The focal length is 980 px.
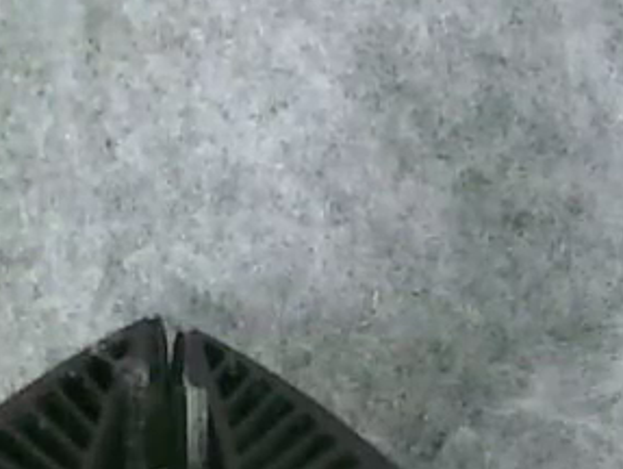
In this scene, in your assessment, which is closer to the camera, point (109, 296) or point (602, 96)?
point (109, 296)

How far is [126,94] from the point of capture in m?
0.150

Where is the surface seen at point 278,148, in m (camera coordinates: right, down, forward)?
(-0.005, -0.014, 0.158)

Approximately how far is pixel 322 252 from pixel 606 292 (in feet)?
0.173

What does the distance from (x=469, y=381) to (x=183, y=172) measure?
0.192 ft

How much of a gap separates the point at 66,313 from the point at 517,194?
7.9 centimetres

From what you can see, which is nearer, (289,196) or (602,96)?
(289,196)

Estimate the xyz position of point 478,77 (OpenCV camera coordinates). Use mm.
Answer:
(29, -27, 172)

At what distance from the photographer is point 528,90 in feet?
0.573

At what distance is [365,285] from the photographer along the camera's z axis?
0.526 feet

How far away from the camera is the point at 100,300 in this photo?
0.145 m

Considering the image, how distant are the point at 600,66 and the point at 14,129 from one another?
0.104m

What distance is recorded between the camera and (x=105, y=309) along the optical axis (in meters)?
0.145

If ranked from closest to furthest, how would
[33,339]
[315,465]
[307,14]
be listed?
[315,465] < [33,339] < [307,14]

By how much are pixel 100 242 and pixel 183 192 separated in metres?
0.015

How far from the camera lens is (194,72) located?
0.505ft

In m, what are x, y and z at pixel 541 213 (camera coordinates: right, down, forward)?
(0.040, -0.004, 0.173)

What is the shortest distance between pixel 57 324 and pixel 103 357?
0.084 ft

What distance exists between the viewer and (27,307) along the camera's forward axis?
0.141m

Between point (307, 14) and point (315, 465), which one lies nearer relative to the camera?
point (315, 465)

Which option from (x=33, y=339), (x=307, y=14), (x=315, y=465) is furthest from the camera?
(x=307, y=14)

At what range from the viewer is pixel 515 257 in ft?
0.558

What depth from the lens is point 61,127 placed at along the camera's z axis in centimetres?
14.5
